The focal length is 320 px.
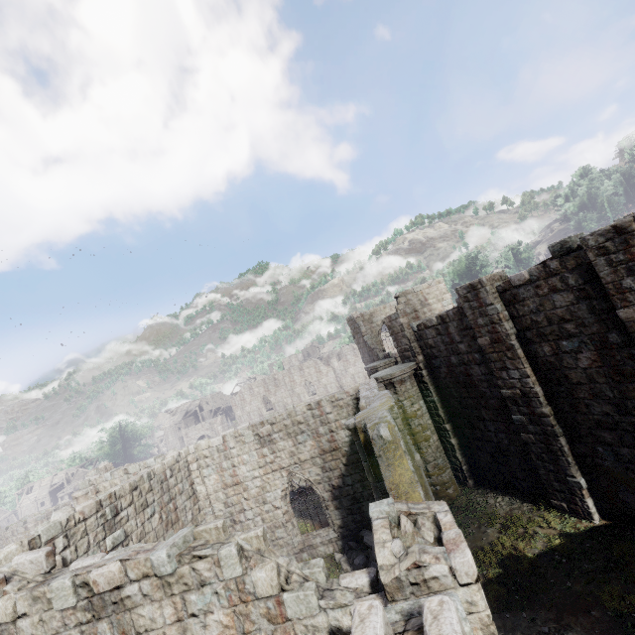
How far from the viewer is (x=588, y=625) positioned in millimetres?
7426

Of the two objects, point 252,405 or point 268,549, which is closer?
point 268,549

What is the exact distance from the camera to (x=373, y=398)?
34.4ft

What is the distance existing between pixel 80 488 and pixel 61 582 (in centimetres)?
1366

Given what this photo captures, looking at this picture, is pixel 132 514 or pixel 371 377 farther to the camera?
pixel 371 377

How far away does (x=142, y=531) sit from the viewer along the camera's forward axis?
1138 centimetres

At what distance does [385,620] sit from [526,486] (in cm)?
1307

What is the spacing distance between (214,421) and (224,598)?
56.6 m

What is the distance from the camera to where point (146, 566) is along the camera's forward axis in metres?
5.48

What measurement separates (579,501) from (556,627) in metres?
3.94

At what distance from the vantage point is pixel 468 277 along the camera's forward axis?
59.8 m

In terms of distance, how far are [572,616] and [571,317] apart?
24.7ft

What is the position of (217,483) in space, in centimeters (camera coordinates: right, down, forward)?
(-475, 792, 1512)

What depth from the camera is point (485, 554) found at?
34.8ft

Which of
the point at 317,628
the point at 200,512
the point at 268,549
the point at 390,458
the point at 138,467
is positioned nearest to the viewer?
the point at 317,628

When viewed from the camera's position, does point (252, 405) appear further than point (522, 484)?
Yes

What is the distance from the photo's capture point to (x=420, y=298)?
22.9m

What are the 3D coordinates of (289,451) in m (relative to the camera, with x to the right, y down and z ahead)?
(-1.31, 6.24, 14.73)

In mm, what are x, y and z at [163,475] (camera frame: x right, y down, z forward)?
(-6477, 6643, 13328)

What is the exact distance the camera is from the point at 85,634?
554cm

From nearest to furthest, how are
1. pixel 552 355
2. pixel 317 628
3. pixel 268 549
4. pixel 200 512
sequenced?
pixel 317 628, pixel 268 549, pixel 552 355, pixel 200 512

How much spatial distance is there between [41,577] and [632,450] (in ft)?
47.5

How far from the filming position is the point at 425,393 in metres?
15.3
